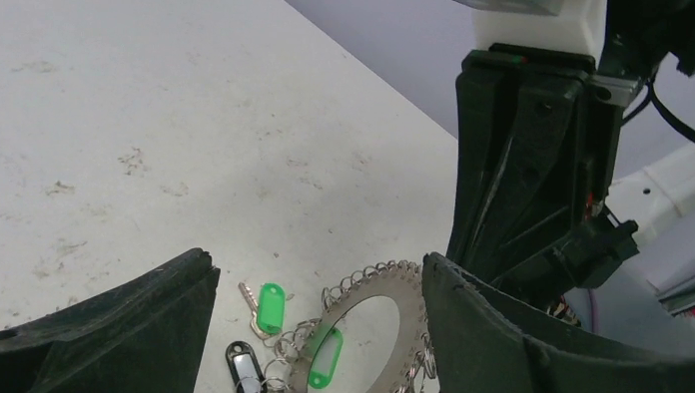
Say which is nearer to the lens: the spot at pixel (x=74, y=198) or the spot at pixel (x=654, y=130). The spot at pixel (x=74, y=198)
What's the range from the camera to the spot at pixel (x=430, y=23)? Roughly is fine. Approximately 78 centimetres
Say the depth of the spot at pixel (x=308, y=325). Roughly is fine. Approximately 36 centimetres
